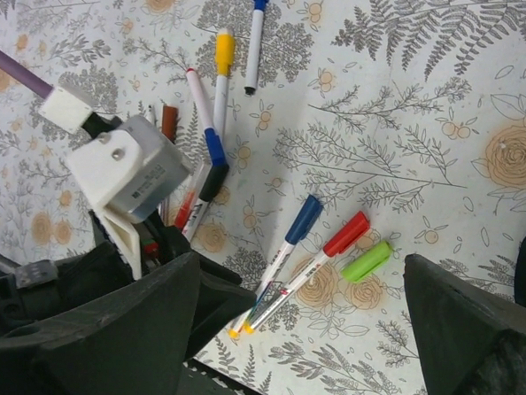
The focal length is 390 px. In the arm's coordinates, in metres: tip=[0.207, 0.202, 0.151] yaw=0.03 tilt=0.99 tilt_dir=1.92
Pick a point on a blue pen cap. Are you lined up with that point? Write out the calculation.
Blue pen cap: pixel (312, 208)
Spot straight below the gripper: (386, 247)
Offset right in the picture ≈ -0.058 m
Offset up in the picture ≈ 0.029 m
Picture right, in the arm's axes = (cos(yaw), sin(yaw)) = (cos(0.03), sin(0.03)) = (1.000, 0.030)
Picture up, in the arm's axes = (-sin(yaw), cos(yaw)) = (-0.030, 1.000)
Move = offset right × picture right + offset up × picture up = -0.058 × (1.000, 0.030) + 0.029 × (-0.030, 1.000) = (-0.059, 0.027) m
Target = tip + move = (0.207, 0.202) + (-0.059, 0.027) = (0.148, 0.229) m
Length of the move = √((-0.059)² + 0.027²) = 0.065 m
Lined up (within 0.02 m)? 0.065 ≥ 0.02, so no
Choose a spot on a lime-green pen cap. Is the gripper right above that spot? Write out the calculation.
Lime-green pen cap: pixel (364, 266)
Spot straight below the gripper: (386, 247)
Offset right in the picture ≈ -0.015 m
Offset up in the picture ≈ -0.015 m
Picture right, in the arm's axes = (cos(yaw), sin(yaw)) = (cos(0.03), sin(0.03)) = (1.000, 0.030)
Picture up, in the arm's axes = (-sin(yaw), cos(yaw)) = (-0.030, 1.000)
Move = offset right × picture right + offset up × picture up = -0.015 × (1.000, 0.030) + (-0.015) × (-0.030, 1.000) = (-0.015, -0.015) m
Target = tip + move = (0.207, 0.202) + (-0.015, -0.015) = (0.192, 0.187) m
Length of the move = √((-0.015)² + (-0.015)²) = 0.021 m
Lined up (within 0.02 m)? 0.021 ≥ 0.02, so no
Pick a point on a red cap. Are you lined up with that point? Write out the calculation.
Red cap: pixel (356, 228)
Spot straight below the gripper: (386, 247)
Offset right in the picture ≈ -0.022 m
Offset up in the picture ≈ 0.014 m
Picture right, in the arm's axes = (cos(yaw), sin(yaw)) = (cos(0.03), sin(0.03)) = (1.000, 0.030)
Picture up, in the arm's axes = (-sin(yaw), cos(yaw)) = (-0.030, 1.000)
Move = offset right × picture right + offset up × picture up = -0.022 × (1.000, 0.030) + 0.014 × (-0.030, 1.000) = (-0.022, 0.013) m
Target = tip + move = (0.207, 0.202) + (-0.022, 0.013) = (0.185, 0.215) m
Length of the move = √((-0.022)² + 0.013²) = 0.026 m
Lined up (within 0.02 m)? 0.026 ≥ 0.02, so no
